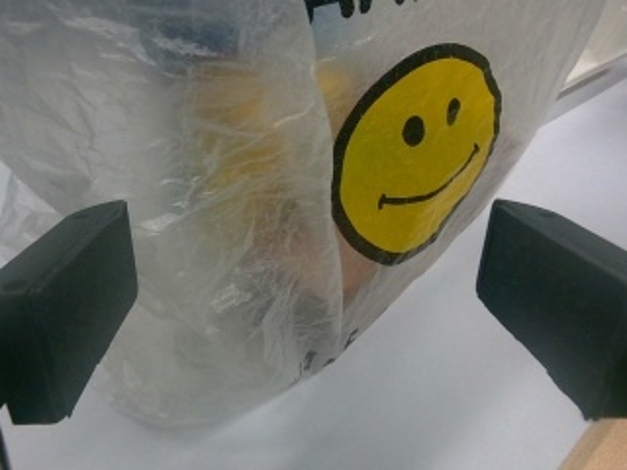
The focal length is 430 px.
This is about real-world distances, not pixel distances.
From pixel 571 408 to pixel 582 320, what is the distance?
6.80 inches

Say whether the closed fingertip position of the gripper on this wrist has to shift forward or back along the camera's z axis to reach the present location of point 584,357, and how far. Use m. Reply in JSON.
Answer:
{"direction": "back", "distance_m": 0.033}

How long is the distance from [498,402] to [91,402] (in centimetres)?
19.3

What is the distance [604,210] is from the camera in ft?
1.114

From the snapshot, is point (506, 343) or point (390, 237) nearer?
point (390, 237)

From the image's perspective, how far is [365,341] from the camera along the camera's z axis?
0.224 metres

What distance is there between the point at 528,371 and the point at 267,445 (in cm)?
14.0

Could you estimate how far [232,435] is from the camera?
18.4 centimetres

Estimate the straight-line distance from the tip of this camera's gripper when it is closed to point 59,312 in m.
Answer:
0.063

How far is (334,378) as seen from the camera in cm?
20.7

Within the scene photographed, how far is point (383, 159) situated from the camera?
0.543ft

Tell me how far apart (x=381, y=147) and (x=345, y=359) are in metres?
0.109

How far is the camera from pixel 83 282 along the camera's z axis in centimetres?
7.4

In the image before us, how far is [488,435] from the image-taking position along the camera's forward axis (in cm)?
20.0

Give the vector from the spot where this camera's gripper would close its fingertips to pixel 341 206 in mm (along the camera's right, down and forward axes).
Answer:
(9, -13, 49)

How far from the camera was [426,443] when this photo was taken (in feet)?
0.633

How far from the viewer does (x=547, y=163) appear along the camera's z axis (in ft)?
1.256

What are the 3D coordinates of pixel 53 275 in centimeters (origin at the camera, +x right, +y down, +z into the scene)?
(-4.2, 0.7, 6.6)

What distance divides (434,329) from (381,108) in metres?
0.133

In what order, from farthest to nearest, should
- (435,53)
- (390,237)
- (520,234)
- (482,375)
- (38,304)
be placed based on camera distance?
(482,375) → (390,237) → (435,53) → (520,234) → (38,304)

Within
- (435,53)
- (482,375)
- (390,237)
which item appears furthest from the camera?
(482,375)

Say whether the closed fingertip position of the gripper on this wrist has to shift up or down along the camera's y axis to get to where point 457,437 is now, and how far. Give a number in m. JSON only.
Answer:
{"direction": "down", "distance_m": 0.090}

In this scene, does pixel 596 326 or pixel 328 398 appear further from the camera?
pixel 328 398

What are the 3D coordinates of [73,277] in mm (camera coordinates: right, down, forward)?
(-42, 7, 71)

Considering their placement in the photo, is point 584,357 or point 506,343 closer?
point 584,357

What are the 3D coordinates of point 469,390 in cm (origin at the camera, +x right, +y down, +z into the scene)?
(7.6, 7.7, 21.5)

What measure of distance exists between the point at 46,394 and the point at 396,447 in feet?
0.537
